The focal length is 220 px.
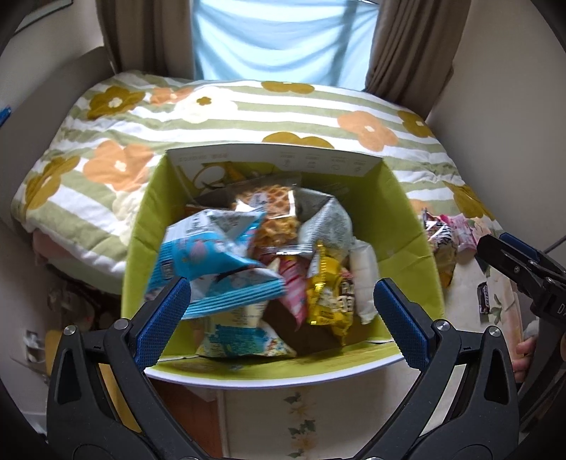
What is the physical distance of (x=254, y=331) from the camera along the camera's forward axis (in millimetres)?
185

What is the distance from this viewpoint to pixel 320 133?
2.570 feet

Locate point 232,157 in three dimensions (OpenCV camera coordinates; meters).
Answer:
(-0.068, -0.081, 0.281)

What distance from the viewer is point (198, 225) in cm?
16.0

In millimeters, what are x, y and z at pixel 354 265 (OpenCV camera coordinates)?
(91, 61, 261)

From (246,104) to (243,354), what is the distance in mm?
925

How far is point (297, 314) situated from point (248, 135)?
0.670m

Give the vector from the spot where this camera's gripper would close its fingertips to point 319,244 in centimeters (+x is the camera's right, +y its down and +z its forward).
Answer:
(4.1, -0.5, 11.0)

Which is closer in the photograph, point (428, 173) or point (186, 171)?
point (186, 171)

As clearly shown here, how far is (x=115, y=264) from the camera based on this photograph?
1.396 ft

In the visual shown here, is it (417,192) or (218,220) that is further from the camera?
(417,192)

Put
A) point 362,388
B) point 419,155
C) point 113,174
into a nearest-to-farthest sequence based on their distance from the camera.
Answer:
point 362,388
point 113,174
point 419,155

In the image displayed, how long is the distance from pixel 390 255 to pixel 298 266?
14.2cm

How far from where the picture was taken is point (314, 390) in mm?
224

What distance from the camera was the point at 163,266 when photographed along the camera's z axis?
14.3 centimetres

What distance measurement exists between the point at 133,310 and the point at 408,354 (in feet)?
0.674

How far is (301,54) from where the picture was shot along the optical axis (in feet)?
3.299

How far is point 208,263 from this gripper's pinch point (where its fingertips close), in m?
0.052

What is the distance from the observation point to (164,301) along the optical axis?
0.257 ft

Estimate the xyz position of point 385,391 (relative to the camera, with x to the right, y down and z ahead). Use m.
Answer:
(0.155, 0.263, 0.221)

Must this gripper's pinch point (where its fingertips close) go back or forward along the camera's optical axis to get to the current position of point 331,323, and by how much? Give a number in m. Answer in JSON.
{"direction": "forward", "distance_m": 0.067}

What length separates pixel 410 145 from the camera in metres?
0.844

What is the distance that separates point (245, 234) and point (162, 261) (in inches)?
3.38

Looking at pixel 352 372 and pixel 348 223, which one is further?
pixel 348 223

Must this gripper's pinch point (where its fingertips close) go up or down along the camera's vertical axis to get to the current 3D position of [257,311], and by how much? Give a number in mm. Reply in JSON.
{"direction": "down", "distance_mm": 54}

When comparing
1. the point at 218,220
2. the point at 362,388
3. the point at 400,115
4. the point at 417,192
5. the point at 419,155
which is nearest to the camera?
the point at 218,220

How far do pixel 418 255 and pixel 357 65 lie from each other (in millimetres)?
1322
